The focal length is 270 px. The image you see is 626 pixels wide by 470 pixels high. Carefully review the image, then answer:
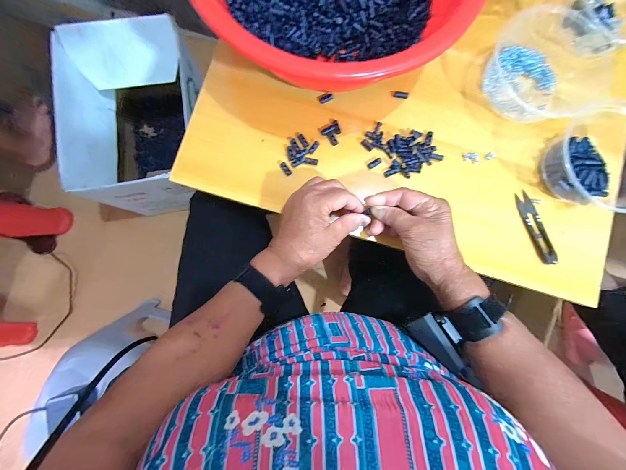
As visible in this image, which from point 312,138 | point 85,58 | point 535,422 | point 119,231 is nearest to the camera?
point 535,422

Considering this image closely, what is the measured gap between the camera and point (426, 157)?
0.363m

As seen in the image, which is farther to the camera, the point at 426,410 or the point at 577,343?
the point at 577,343

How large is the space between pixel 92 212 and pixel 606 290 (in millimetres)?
1486

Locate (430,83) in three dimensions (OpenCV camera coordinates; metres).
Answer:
(0.167, -0.215, 0.376)

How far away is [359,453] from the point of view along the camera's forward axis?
0.159 meters

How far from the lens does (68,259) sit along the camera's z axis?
2.683 ft

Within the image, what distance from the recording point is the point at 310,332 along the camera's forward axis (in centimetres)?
28.8

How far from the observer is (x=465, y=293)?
0.895 ft

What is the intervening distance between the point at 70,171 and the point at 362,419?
2.460ft

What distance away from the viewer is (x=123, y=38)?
62.7cm

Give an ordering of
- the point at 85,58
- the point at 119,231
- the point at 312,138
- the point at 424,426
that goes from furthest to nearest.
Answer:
the point at 119,231 > the point at 85,58 > the point at 312,138 > the point at 424,426

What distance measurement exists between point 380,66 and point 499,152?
0.212 metres

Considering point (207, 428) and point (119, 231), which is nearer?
point (207, 428)

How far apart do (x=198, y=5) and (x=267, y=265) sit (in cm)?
27.2

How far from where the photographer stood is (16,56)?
2.645 ft

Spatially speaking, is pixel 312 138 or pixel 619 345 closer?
pixel 312 138

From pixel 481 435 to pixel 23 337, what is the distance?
43.68 inches

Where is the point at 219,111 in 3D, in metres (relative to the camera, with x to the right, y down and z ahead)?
(-0.130, -0.172, 0.370)

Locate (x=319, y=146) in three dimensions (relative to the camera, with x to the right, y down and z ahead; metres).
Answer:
(0.009, -0.121, 0.363)

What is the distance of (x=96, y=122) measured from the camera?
662mm

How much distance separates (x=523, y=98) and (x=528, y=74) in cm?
3.9

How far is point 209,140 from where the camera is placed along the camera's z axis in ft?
1.173
